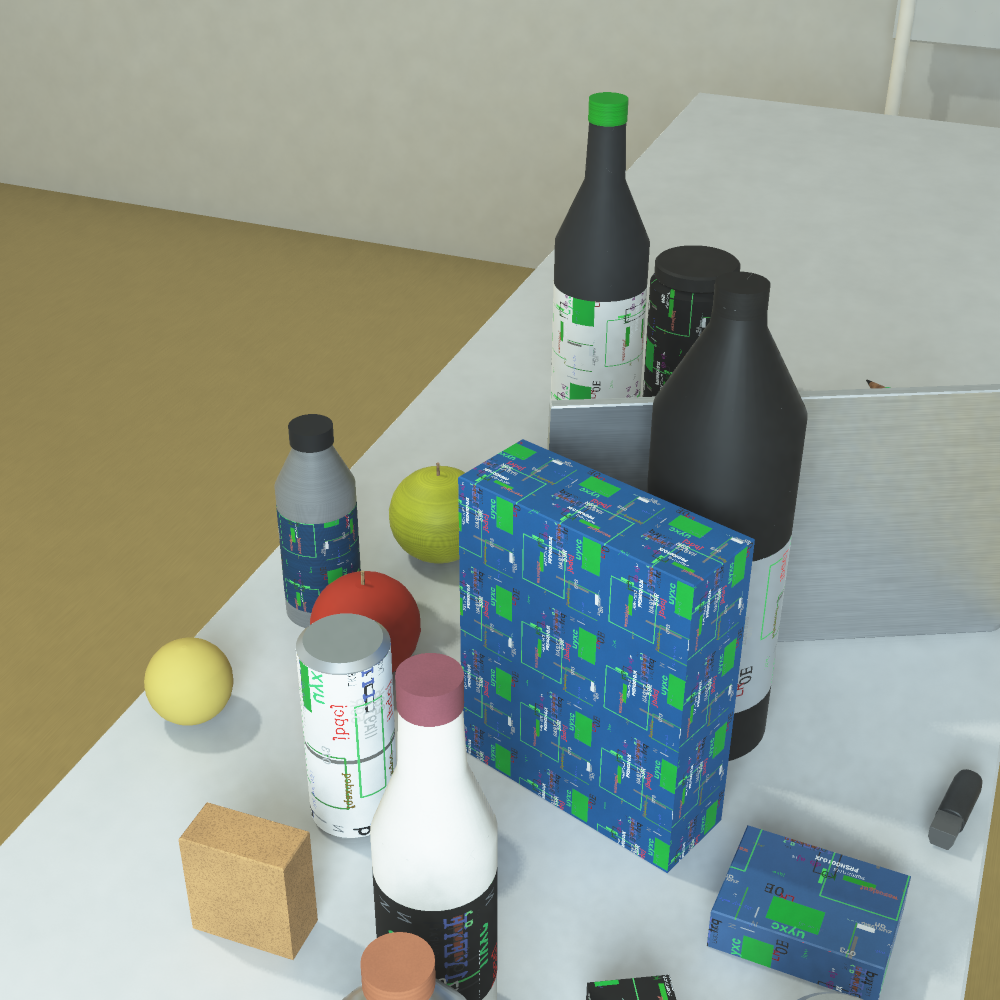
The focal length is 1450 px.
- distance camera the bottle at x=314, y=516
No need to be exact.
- 98 cm
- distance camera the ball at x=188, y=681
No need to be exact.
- 91 cm
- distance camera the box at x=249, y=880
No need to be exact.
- 76 cm
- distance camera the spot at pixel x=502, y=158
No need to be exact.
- 341 cm
